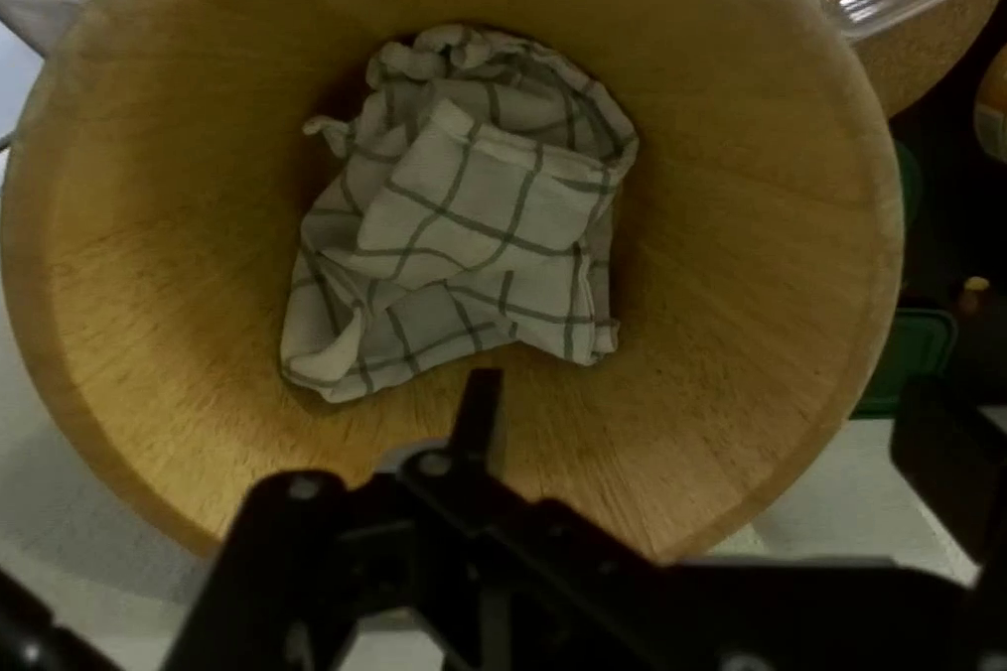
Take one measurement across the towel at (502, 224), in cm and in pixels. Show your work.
Real span ≈ 15.0 cm
Edges: (314, 204), (611, 236)
Apparent span = √((611 - 314)² + (236 - 204)²) = 299 px
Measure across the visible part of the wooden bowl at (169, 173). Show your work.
Real span ≈ 29.8 cm
Edges: (3, 257), (900, 257)
Apparent span = 900 - 3 = 897 px
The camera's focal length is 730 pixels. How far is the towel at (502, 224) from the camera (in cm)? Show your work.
Depth = focal length × real span / apparent span = 730 × 15.0 / 299 = 36.6 cm
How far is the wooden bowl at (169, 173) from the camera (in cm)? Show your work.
Depth = focal length × real span / apparent span = 730 × 29.8 / 897 = 24.3 cm
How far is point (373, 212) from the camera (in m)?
0.321
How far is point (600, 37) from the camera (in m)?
0.305
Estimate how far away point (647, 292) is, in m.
0.386
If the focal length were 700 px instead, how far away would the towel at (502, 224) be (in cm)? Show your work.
Depth = focal length × real span / apparent span = 700 × 15.0 / 299 = 35.1 cm
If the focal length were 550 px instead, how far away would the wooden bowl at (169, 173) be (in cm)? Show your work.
Depth = focal length × real span / apparent span = 550 × 29.8 / 897 = 18.3 cm
